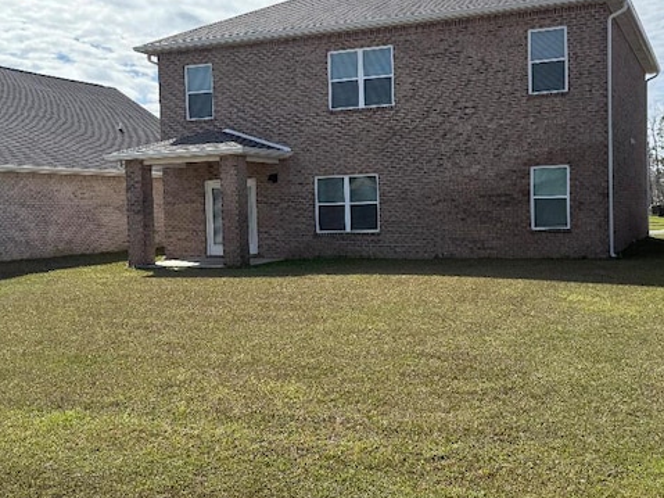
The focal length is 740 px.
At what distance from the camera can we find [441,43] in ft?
55.0

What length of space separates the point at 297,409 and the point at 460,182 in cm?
1190

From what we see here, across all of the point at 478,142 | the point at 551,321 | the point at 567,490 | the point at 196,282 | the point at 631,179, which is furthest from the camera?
the point at 631,179

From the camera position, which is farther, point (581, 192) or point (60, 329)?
point (581, 192)

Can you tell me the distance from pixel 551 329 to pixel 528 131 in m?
8.83

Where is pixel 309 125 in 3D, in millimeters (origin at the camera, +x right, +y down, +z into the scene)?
(-542, -3026, 18066)

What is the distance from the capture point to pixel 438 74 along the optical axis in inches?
662

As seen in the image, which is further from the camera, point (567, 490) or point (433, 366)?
point (433, 366)

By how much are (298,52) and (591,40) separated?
268 inches

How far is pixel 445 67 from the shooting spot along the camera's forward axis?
16762 mm

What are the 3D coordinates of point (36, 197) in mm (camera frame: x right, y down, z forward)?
(-8208, -1431, 20683)

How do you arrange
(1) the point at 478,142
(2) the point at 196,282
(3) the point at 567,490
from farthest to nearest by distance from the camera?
1. (1) the point at 478,142
2. (2) the point at 196,282
3. (3) the point at 567,490

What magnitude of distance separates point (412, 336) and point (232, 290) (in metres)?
5.09

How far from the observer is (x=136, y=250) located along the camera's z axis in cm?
1751

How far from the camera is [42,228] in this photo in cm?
2076

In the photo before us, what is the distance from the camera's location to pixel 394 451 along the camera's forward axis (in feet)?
15.6

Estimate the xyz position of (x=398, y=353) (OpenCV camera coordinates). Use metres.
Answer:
(0.67, 1.04, 7.41)

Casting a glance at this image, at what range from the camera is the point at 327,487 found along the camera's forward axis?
4268 millimetres

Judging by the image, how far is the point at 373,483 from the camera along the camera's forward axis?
4.30 meters

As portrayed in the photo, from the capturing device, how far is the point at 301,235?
60.5ft

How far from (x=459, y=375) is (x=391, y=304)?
391cm

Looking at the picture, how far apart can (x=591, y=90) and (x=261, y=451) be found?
13.2 meters

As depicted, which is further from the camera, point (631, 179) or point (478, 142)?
point (631, 179)
